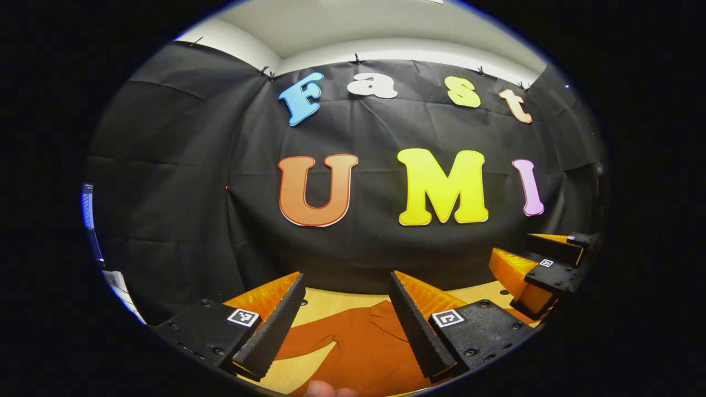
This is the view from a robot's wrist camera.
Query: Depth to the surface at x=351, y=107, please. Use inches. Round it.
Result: 27 inches
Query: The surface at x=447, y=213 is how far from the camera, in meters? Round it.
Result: 0.58 meters
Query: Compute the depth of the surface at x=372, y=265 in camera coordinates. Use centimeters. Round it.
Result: 61 centimeters
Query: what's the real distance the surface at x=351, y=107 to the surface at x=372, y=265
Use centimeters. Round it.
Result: 76 centimeters
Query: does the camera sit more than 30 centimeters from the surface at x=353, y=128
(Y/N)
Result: Y
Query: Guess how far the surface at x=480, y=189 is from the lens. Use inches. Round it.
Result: 22 inches
